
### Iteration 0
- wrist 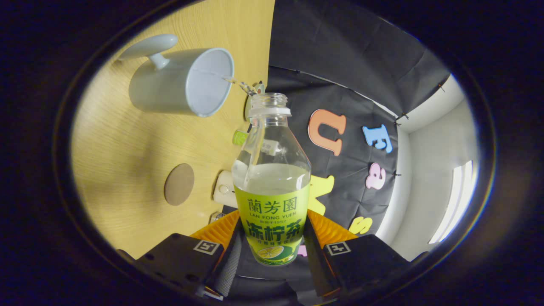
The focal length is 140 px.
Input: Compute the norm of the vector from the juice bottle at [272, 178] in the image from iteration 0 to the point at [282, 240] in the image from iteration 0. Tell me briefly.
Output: approx 0.070 m
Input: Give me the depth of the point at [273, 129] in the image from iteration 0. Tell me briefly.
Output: Around 0.102 m.

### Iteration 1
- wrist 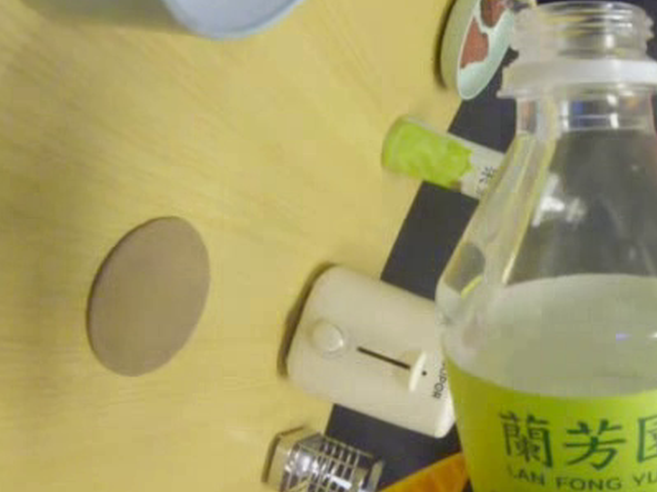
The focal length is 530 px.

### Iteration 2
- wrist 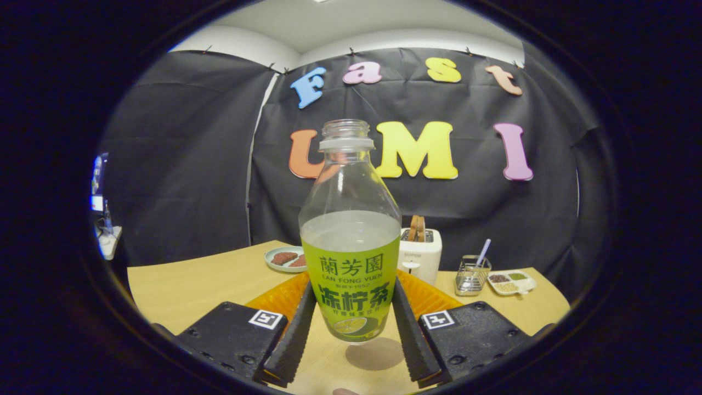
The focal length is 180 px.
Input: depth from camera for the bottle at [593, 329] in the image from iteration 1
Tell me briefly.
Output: It's 0.080 m away.
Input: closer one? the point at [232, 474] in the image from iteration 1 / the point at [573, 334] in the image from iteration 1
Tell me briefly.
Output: The point at [573, 334] in the image from iteration 1 is nearer the lens.
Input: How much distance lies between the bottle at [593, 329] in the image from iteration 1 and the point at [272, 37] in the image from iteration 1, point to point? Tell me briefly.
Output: That's roughly 0.284 m.
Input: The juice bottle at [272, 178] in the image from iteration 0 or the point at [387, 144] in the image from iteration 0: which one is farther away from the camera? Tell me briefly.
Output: The point at [387, 144] in the image from iteration 0 lies farther out.
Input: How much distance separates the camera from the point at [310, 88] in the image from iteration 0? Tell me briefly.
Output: Depth: 0.795 m.
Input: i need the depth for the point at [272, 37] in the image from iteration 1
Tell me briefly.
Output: Roughly 0.300 m.
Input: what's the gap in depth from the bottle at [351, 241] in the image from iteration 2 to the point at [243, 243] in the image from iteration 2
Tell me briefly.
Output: My estimate is 0.733 m.
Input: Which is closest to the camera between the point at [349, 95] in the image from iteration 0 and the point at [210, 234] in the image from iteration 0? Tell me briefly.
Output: The point at [210, 234] in the image from iteration 0 is nearer the lens.
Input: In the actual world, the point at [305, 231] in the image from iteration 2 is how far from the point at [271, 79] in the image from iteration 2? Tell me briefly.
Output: About 1.465 m, straight-line.
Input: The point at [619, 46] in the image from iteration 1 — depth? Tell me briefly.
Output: Maybe 0.084 m.
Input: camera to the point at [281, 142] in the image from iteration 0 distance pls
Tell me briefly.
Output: 0.099 m from the camera.
